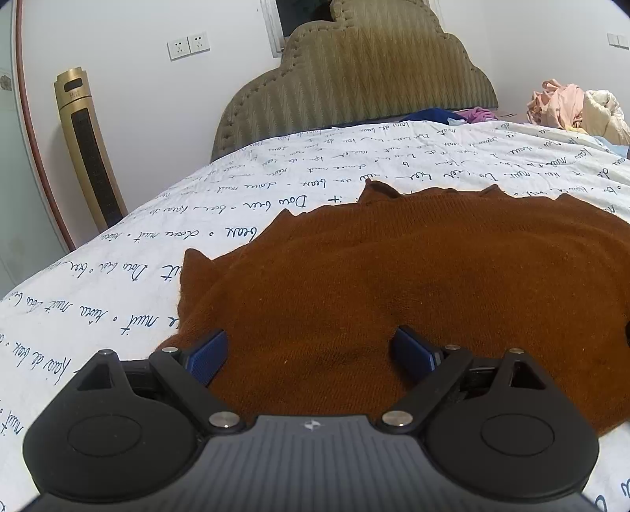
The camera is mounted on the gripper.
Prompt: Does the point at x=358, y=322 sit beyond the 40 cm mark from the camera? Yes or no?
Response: No

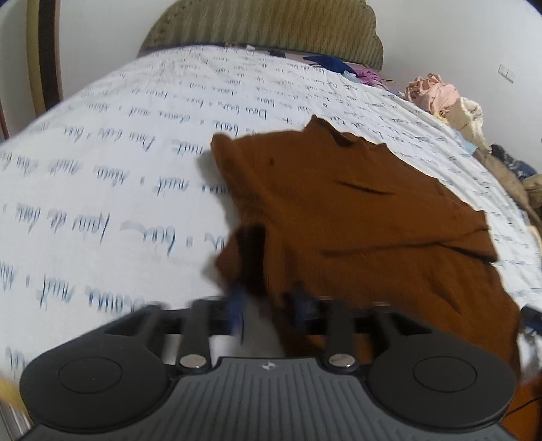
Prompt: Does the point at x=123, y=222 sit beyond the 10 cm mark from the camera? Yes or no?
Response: Yes

